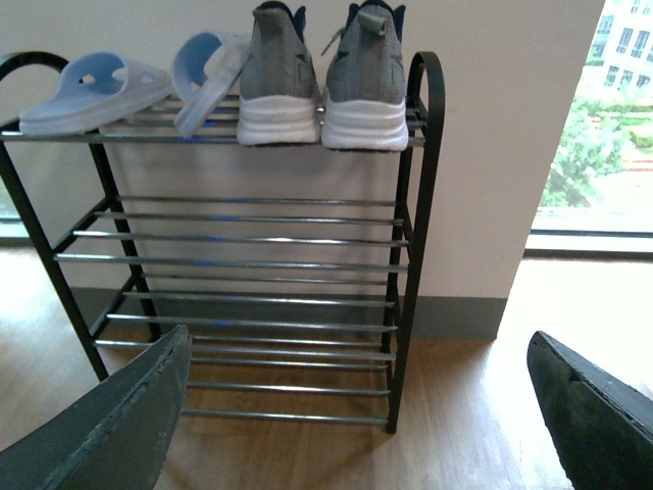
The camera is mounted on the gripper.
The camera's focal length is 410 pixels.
- rack (x, y): 418,204
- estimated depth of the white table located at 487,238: White table not visible.
- lens-to-pixel 538,265 distance: 1098 mm.
